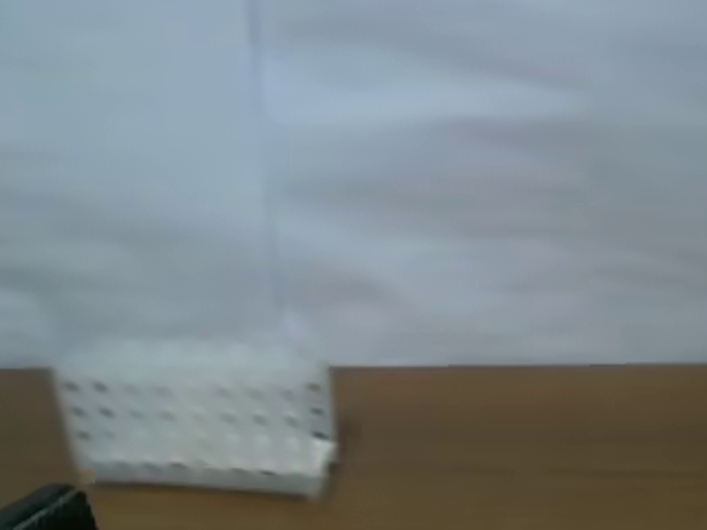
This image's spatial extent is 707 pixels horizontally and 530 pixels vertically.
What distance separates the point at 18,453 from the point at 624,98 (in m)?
0.553

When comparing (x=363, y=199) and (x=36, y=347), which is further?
(x=36, y=347)

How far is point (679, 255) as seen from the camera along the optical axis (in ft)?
1.930

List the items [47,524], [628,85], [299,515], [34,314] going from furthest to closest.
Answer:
[34,314] → [628,85] → [299,515] → [47,524]

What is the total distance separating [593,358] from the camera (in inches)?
24.87

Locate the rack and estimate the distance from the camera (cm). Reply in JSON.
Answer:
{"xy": [195, 418], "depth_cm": 50.0}

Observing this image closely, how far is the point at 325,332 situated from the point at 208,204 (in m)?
0.153

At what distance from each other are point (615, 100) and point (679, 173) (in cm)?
8.1

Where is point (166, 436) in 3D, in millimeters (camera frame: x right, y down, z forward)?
(-127, 119, 513)

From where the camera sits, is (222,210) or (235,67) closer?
(235,67)

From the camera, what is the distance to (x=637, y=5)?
538 mm

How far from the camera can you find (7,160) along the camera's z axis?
2.248 ft

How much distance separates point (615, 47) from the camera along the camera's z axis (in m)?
0.550

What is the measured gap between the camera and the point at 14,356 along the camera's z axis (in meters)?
0.752

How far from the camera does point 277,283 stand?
0.670 m

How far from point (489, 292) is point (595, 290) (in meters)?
0.093

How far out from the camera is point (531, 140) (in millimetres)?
585

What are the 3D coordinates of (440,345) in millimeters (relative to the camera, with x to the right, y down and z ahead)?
(81, 74, 656)
